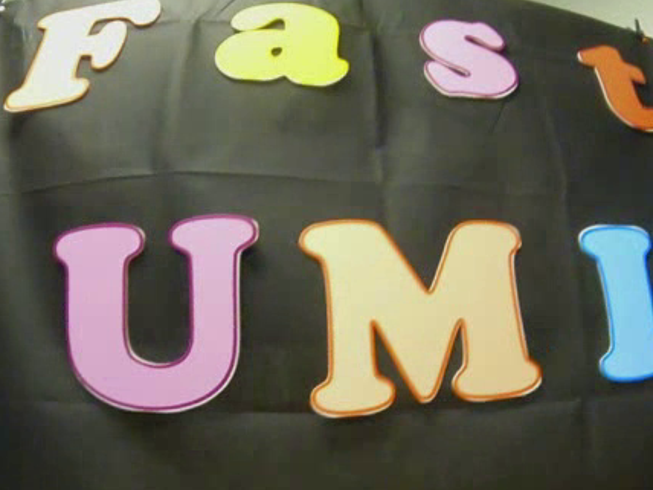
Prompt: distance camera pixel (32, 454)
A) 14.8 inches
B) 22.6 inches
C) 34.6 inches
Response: B) 22.6 inches

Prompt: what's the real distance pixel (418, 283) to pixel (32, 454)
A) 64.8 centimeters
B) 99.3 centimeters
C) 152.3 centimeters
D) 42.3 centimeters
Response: A) 64.8 centimeters

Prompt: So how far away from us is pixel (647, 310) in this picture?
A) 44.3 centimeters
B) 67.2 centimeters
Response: B) 67.2 centimeters

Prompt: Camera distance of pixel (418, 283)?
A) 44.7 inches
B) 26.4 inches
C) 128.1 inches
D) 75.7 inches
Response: B) 26.4 inches

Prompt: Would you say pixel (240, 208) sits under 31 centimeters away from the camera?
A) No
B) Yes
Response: A) No

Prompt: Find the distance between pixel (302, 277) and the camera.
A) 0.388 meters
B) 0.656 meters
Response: B) 0.656 meters

